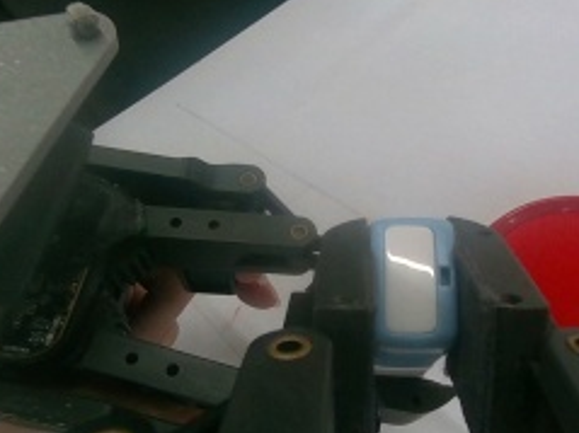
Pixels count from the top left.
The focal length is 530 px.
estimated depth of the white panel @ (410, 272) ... 9 cm
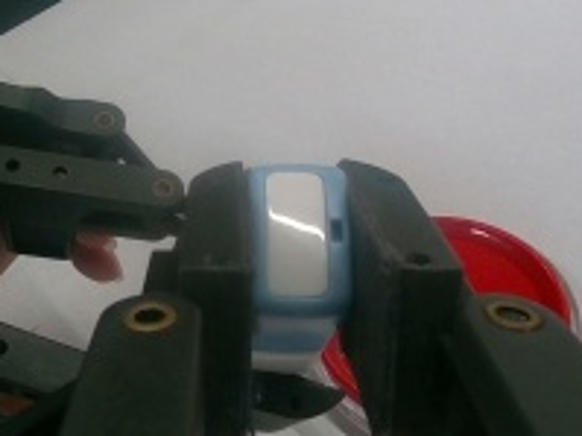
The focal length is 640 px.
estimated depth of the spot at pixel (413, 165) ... 27 cm
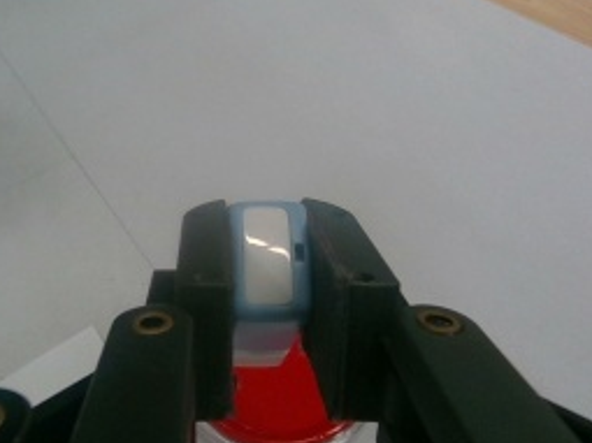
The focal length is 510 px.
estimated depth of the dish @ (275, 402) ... 18 cm
